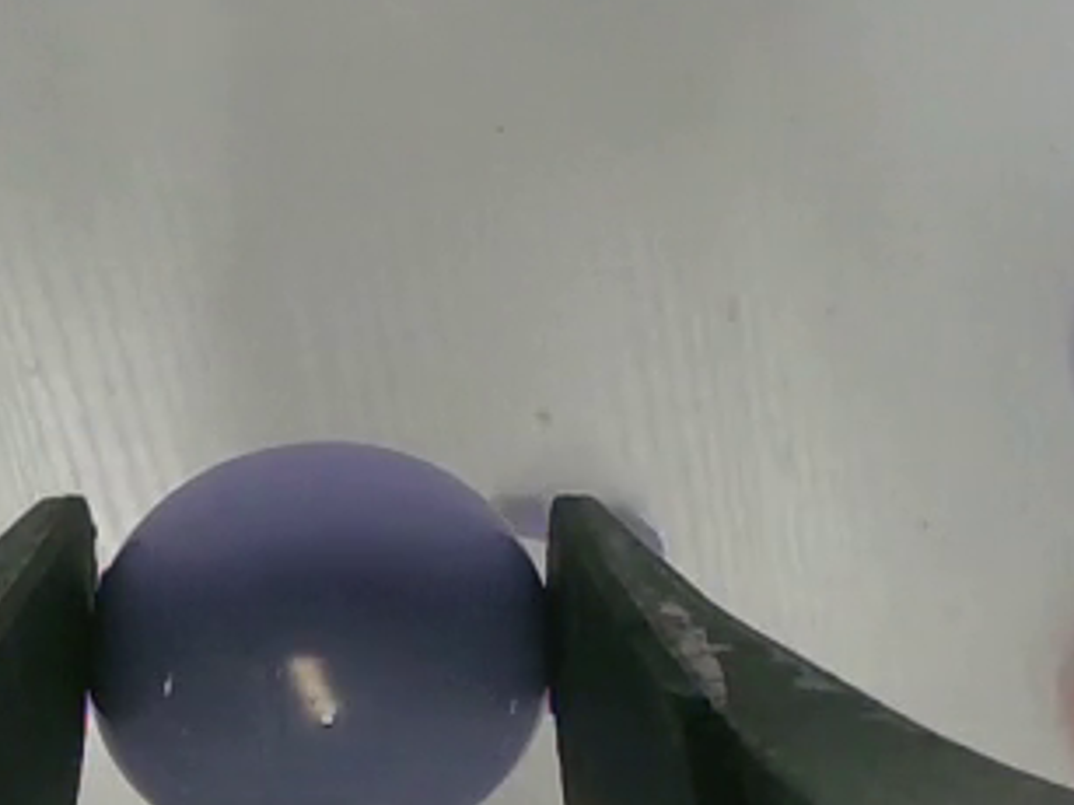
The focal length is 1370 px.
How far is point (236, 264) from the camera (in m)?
0.266
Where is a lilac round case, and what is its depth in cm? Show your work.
Pixel: (327, 656)
Opposite edges: (96, 652), (543, 652)
Size in the image = 543 - 96 = 447 px
Real size ≈ 4.4 cm
Depth = focal length · real size / size in the image = 1370 · 4.4 / 447 = 13.5 cm
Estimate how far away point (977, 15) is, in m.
0.266
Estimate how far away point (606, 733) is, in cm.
11.6
